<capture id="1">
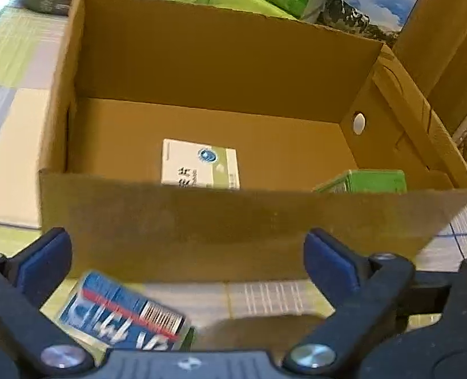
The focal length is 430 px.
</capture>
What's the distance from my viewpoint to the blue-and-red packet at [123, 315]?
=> 0.272 m
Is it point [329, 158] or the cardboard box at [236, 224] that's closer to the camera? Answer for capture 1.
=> the cardboard box at [236, 224]
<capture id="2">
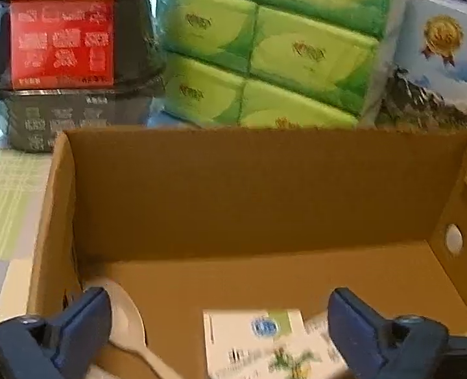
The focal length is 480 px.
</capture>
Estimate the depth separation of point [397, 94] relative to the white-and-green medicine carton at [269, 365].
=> 0.277 m
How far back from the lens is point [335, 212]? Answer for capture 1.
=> 0.280 m
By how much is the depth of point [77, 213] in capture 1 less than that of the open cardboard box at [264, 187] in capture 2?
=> 0.132 m
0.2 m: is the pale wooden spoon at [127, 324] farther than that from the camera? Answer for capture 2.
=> yes
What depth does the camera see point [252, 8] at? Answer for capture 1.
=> 0.524 m
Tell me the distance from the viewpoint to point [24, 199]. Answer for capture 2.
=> 0.435 m
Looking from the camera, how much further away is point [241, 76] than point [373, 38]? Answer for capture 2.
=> 0.090 m
